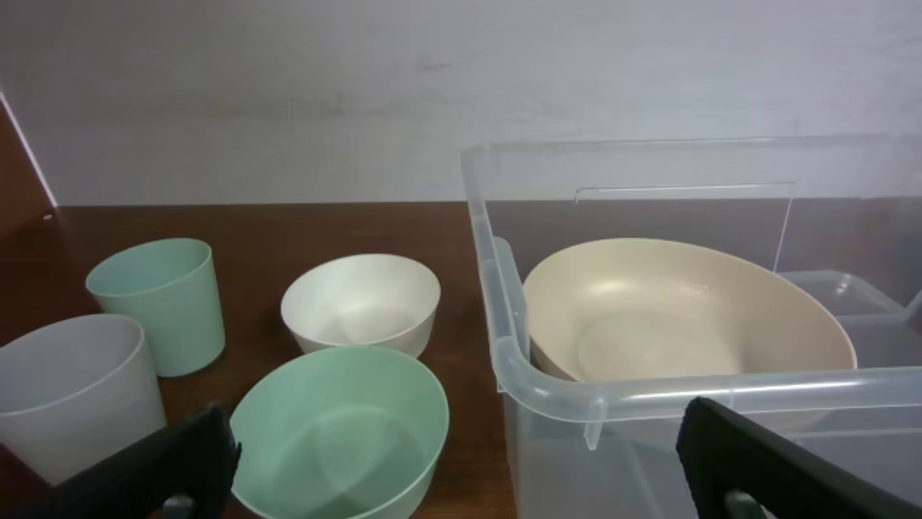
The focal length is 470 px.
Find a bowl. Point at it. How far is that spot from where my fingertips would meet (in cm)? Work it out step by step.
Where the fingertips would meet: at (458, 426), depth ≈ 9.5 cm
Bowl: at (363, 300), depth ≈ 40.4 cm
Forward = object depth − fingertip depth = 40.4 − 9.5 = 30.9 cm
Right of the fingertips ≈ -8.5 cm
Down from the fingertips ≈ 0.1 cm
Total distance = √(forward² + right² + down²) = √(30.9² + (-8.5)² + 0.1²) = 32.0 cm
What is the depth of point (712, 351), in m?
0.355
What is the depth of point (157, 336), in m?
0.318
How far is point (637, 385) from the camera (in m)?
0.154
